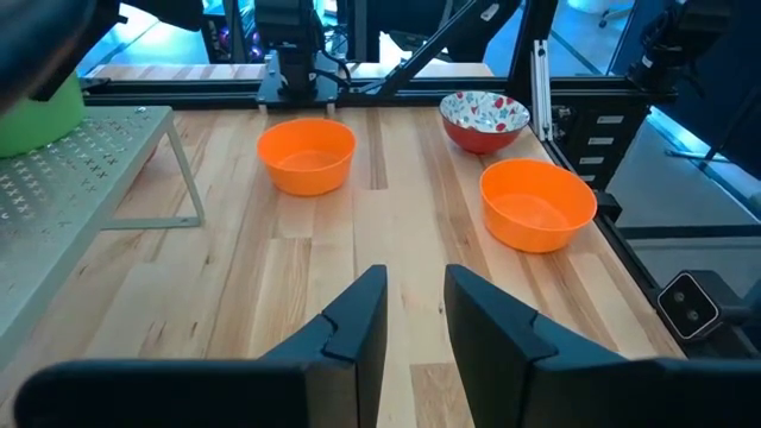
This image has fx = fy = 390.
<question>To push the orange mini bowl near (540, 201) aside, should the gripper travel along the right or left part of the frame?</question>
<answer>right</answer>
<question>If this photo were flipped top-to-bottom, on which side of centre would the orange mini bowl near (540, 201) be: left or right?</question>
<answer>right</answer>
